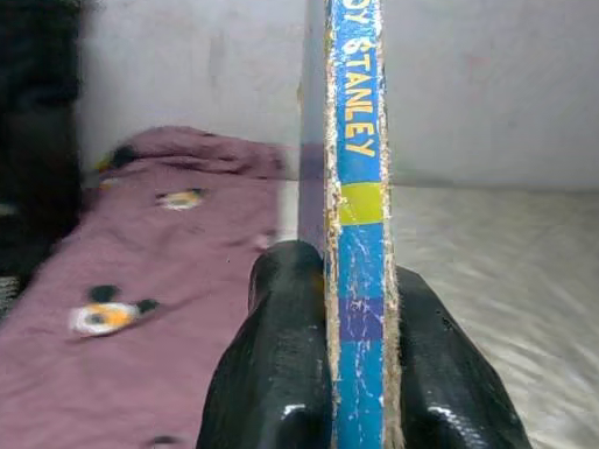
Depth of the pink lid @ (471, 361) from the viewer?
I don't see any pink lid in this image.

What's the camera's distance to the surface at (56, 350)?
0.68 m.

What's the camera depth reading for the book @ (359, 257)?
0.07 m.

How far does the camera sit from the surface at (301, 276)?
0.08 m.

